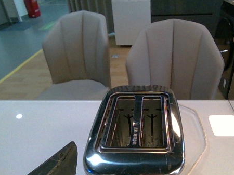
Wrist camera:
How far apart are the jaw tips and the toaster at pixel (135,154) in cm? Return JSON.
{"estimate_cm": 20.4}
